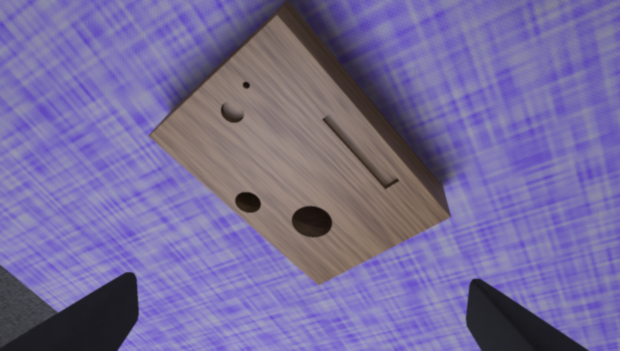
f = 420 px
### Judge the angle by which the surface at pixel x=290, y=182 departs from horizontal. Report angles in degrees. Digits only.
0

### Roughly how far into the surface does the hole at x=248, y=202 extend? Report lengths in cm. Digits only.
1.8

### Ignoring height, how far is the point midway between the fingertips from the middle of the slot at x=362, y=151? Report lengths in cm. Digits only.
2.4

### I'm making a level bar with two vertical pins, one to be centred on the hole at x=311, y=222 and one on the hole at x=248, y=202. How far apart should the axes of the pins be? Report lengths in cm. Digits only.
4.5

